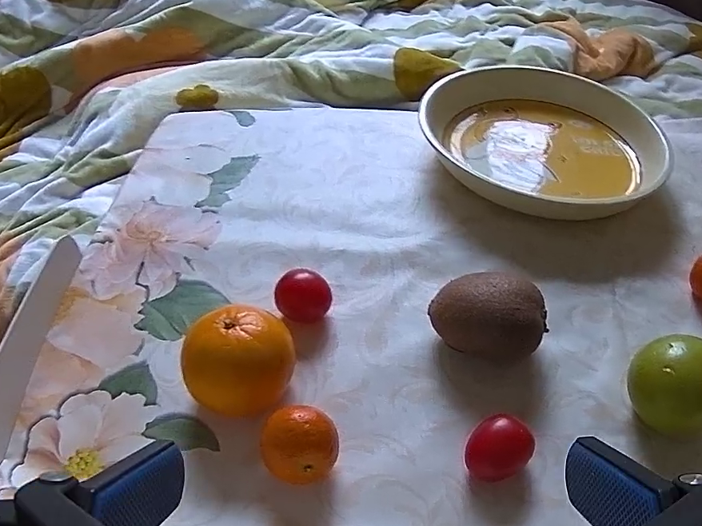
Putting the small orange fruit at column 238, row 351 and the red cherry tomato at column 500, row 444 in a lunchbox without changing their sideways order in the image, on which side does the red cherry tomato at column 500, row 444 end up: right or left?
Right
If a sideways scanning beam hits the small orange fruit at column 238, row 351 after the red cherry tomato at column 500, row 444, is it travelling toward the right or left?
Left
